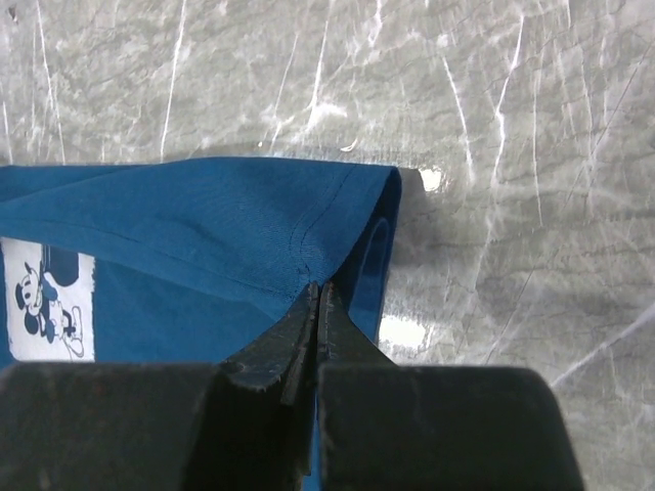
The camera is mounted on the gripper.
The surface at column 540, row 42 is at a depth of 155 millimeters.
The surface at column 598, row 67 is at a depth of 147 millimeters.
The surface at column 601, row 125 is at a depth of 148 millimeters.
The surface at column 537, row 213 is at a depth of 162 millimeters.
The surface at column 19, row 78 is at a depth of 382 millimeters.
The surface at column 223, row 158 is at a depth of 241 millimeters.
